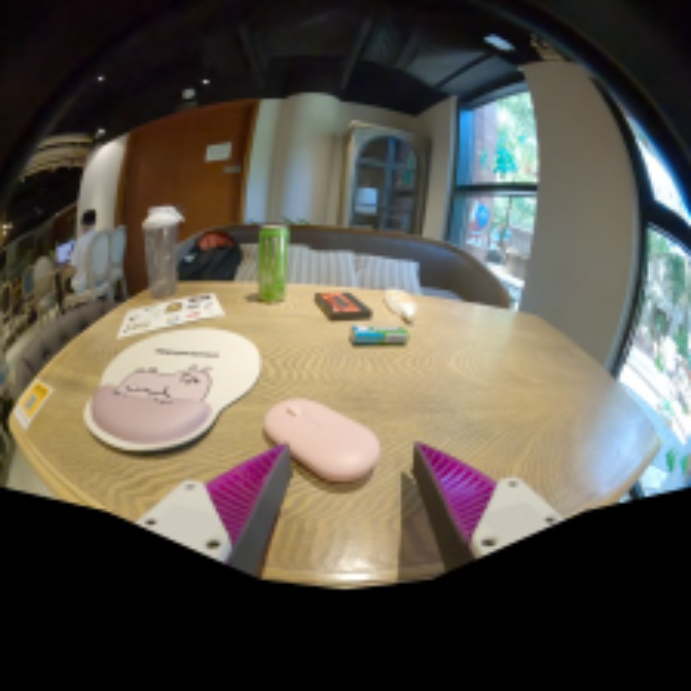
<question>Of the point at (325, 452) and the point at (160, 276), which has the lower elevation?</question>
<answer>the point at (325, 452)</answer>
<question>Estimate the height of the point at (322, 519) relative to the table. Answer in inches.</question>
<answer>0.0 inches</answer>
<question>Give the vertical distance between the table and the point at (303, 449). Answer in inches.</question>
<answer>0.7 inches</answer>
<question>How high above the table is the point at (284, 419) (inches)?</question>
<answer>0.7 inches</answer>
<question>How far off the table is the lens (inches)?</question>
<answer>7.0 inches</answer>
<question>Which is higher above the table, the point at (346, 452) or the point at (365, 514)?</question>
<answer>the point at (346, 452)</answer>
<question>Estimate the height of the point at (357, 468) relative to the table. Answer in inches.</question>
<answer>0.7 inches</answer>
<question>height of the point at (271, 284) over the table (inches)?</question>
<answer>1.5 inches</answer>
